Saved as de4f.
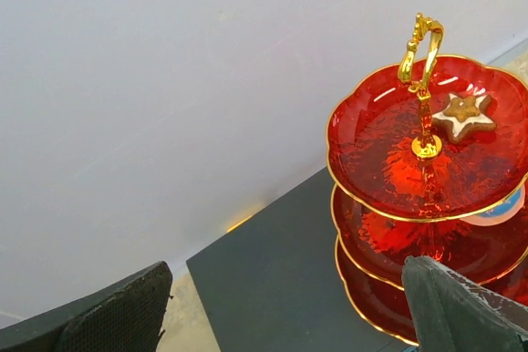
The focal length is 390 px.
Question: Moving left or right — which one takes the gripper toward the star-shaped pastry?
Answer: Right

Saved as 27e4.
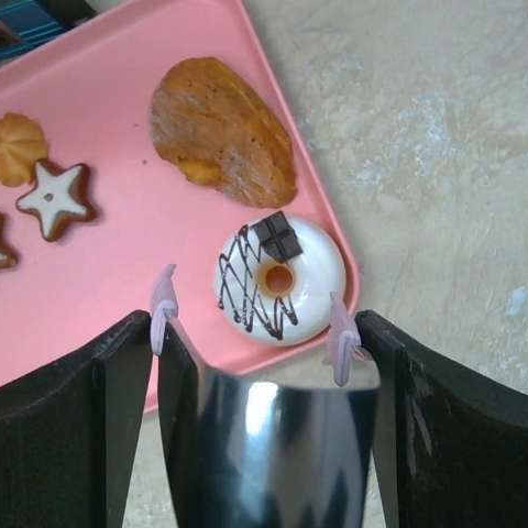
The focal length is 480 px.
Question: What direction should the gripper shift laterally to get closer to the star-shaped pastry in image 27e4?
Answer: Left

